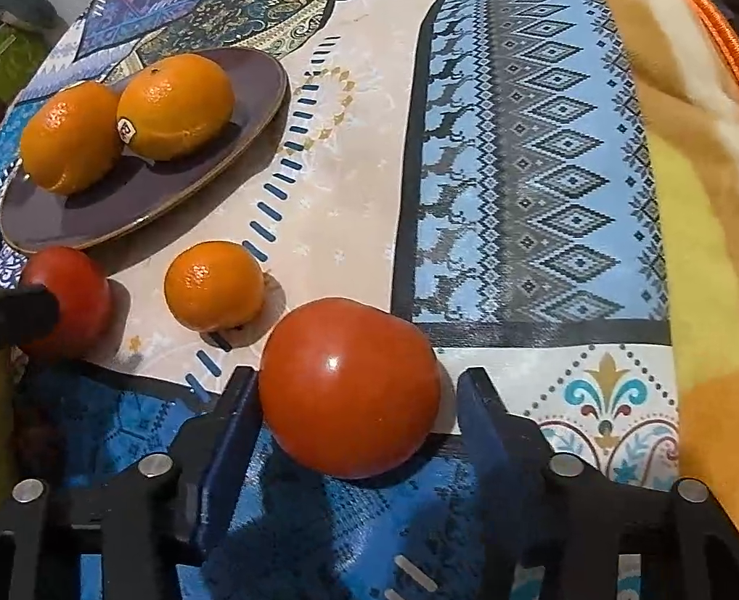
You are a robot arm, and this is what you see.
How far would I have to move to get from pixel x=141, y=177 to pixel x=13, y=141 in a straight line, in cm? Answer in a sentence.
distance from pixel x=141, y=177 to pixel x=13, y=141 is roughly 28.0 cm
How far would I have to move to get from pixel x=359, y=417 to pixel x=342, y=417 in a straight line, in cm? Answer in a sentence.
distance from pixel x=359, y=417 to pixel x=342, y=417 is roughly 0.4 cm
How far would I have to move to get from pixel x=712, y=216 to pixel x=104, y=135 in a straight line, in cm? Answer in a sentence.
distance from pixel x=712, y=216 to pixel x=104, y=135 is roughly 26.9 cm
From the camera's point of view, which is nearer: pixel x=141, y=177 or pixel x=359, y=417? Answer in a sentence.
Between pixel x=359, y=417 and pixel x=141, y=177, the nearer to the camera turns out to be pixel x=359, y=417.
